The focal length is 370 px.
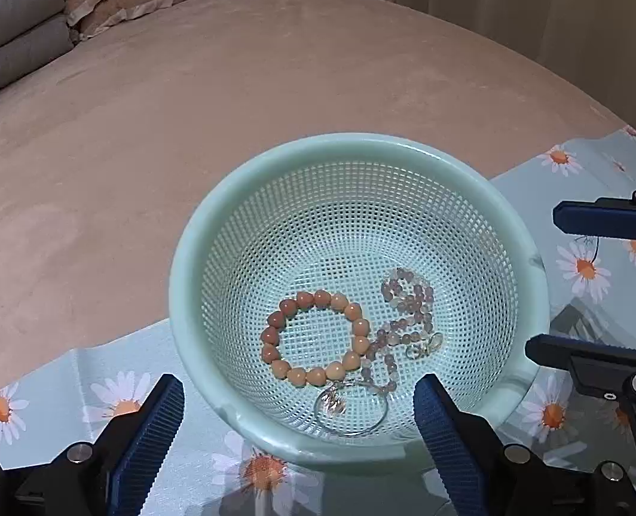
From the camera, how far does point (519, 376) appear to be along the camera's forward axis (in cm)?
15.1

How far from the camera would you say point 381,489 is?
18.5 centimetres

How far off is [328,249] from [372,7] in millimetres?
716

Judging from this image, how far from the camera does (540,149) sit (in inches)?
14.28

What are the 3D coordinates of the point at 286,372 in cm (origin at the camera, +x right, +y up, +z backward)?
(-2.0, -7.3, -22.5)

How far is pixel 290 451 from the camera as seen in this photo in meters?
0.138

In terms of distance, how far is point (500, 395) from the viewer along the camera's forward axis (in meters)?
0.148

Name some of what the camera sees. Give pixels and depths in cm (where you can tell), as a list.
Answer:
- pale pink bead bracelet (403,307)
- charm (333,401): 21.7 cm
- mint green mesh basket (202,248)
- orange bead bracelet (314,337)

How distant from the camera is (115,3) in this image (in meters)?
0.796

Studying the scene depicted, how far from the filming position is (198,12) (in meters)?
0.756

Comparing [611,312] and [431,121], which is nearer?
[611,312]

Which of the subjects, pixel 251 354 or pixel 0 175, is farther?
pixel 0 175

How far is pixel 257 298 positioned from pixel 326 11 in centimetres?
68.9

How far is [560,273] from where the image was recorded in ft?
0.861

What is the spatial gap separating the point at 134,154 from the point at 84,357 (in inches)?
9.79

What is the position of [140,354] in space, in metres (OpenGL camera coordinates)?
(-0.124, -0.066, -0.230)

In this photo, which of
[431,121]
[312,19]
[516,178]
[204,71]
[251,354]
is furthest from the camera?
[312,19]

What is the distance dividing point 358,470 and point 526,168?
341 mm
